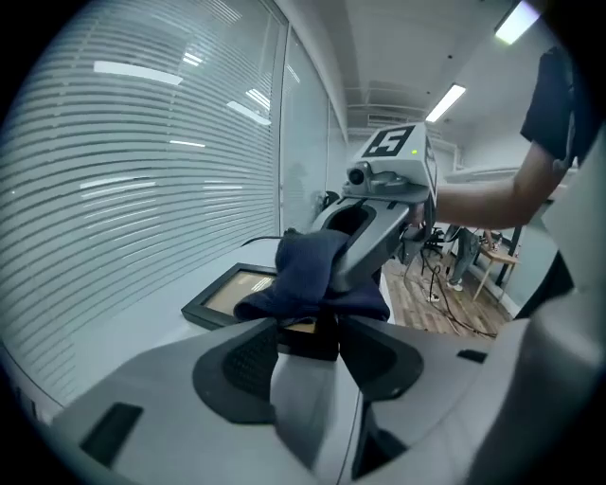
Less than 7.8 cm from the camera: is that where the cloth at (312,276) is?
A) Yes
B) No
B) No
